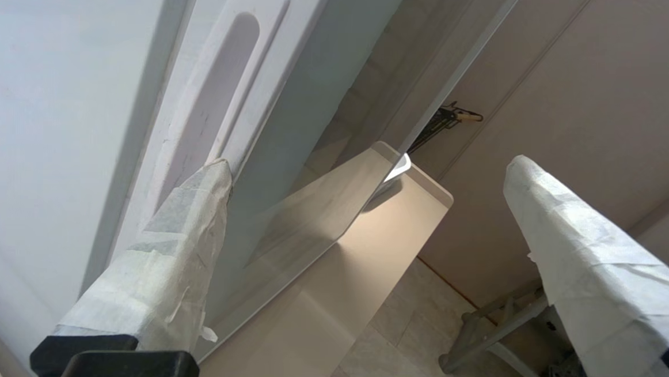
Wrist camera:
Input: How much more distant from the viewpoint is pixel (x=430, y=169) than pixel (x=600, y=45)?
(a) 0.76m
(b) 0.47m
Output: (b)
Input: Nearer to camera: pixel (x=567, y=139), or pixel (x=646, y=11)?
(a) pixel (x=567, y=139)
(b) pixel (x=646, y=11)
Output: (b)
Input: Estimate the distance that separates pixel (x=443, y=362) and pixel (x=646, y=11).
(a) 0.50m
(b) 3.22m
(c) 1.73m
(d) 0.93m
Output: (c)
